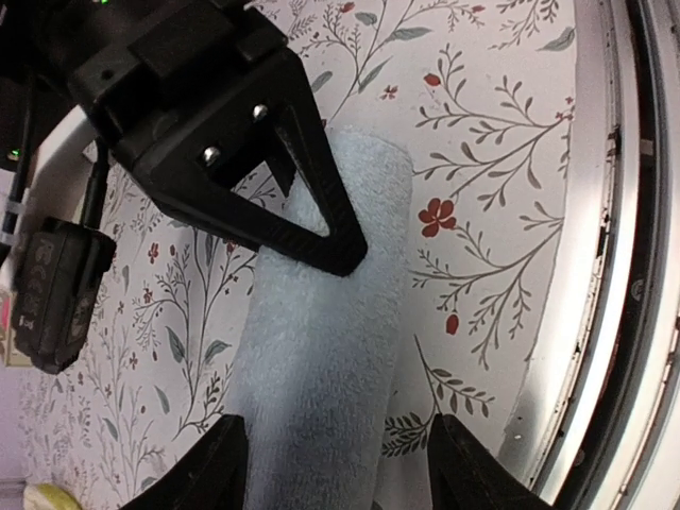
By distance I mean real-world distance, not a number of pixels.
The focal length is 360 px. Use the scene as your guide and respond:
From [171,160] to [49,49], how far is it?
0.252 ft

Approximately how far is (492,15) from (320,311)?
0.19 m

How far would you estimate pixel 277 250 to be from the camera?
12.2cm

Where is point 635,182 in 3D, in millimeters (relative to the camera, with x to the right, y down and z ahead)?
(131, -30, 120)

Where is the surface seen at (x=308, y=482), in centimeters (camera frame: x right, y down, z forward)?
(-0.9, 7.7, 10.3)

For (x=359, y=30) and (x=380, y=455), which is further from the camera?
(x=359, y=30)

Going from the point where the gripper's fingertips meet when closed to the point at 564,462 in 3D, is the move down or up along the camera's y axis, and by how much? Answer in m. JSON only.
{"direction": "down", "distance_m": 0.036}

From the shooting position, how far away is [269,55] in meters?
0.10

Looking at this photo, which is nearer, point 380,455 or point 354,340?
point 354,340

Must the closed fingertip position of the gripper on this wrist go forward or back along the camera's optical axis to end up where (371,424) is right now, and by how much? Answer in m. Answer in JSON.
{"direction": "forward", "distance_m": 0.028}

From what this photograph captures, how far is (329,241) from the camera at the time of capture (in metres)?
0.13

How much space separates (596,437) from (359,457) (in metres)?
0.10

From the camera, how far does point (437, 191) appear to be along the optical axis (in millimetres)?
165

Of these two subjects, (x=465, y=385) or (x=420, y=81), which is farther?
(x=420, y=81)

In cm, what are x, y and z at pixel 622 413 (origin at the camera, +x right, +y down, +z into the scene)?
(11.3, 6.5, 10.3)

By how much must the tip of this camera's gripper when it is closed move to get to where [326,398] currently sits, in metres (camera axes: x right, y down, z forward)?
(-0.004, -0.002, 0.020)

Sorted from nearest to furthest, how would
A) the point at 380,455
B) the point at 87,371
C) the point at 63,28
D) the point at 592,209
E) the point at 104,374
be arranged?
the point at 63,28, the point at 592,209, the point at 380,455, the point at 104,374, the point at 87,371

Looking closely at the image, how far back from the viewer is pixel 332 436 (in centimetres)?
11.1

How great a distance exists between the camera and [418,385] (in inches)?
5.87

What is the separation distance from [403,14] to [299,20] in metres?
0.10

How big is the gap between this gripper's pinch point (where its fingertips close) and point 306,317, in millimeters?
42

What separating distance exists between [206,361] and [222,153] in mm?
156

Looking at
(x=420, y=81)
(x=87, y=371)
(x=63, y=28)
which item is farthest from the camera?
(x=87, y=371)

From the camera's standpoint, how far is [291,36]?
25.0 cm

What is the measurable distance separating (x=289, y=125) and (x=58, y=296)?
0.317 feet

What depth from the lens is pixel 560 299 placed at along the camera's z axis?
0.418ft

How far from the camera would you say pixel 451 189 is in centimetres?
16.1
